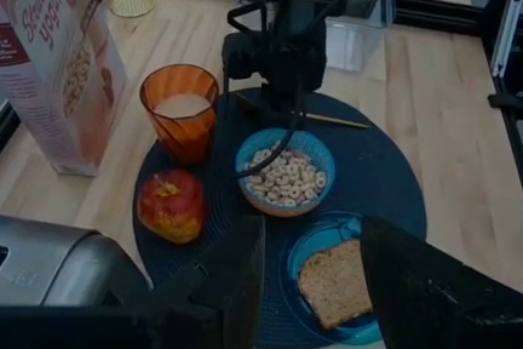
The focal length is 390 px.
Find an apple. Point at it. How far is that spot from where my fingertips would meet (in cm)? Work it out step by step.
Where the fingertips would meet: pixel (319, 237), depth ≈ 11.0 cm
Apple: pixel (172, 199), depth ≈ 41.1 cm
Forward = object depth - fingertip depth = 41.1 - 11.0 = 30.1 cm
Right of the fingertips ≈ -12.6 cm
Down from the fingertips ≈ 1.3 cm
Total distance = √(forward² + right² + down²) = √(30.1² + (-12.6)² + 1.3²) = 32.7 cm
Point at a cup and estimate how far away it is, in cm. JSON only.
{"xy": [179, 87], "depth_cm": 49.7}
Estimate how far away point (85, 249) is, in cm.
27.6
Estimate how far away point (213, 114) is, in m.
0.466
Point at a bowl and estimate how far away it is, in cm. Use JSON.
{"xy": [303, 142], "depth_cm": 51.4}
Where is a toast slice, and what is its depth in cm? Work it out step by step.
Pixel: (331, 281)
Opposite edges: (323, 251), (350, 319)
Size in pixels = √((350 - 323)² + (319 - 251)²) = 73 px
Real size ≈ 8.1 cm
Distance = focal length · real size / size in pixels = 390 · 8.1 / 73 = 43.3 cm
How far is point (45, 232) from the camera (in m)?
0.277
